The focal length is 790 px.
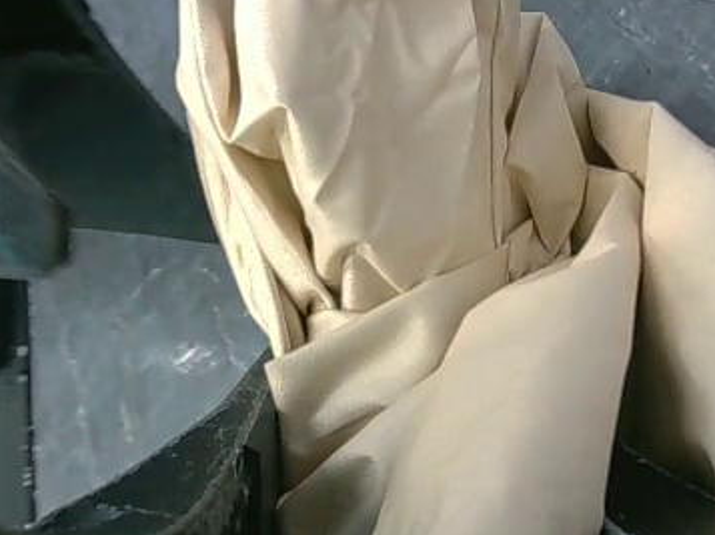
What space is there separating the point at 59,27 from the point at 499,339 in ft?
0.570

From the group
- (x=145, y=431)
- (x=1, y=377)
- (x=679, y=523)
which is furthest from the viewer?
(x=1, y=377)

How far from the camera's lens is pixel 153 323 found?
26.8cm

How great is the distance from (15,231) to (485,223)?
0.075 meters

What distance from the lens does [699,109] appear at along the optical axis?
149mm

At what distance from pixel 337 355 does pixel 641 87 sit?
0.091 metres

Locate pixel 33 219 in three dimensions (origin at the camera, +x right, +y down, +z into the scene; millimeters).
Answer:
(-52, -8, 129)

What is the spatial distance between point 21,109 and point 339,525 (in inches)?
6.61

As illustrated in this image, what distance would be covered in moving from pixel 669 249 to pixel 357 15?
0.181 feet

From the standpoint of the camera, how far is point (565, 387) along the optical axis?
89 mm

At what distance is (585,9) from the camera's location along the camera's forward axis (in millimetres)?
172

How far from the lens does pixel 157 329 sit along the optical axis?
0.871 ft

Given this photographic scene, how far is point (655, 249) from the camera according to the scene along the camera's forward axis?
11.1cm

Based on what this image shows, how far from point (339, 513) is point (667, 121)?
0.085 meters

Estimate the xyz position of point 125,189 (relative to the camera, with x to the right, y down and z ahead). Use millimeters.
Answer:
(-64, -22, 221)

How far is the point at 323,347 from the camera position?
11.4 centimetres

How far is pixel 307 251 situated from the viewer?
0.395 feet

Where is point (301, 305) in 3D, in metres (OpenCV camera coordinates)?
(-0.009, 0.006, 0.125)

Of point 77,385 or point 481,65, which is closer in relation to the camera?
point 481,65

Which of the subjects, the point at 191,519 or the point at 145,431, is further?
the point at 145,431

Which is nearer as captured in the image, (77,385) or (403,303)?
(403,303)

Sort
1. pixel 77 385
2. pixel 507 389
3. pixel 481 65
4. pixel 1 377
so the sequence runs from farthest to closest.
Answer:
pixel 1 377, pixel 77 385, pixel 481 65, pixel 507 389

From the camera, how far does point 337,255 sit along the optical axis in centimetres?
11.4
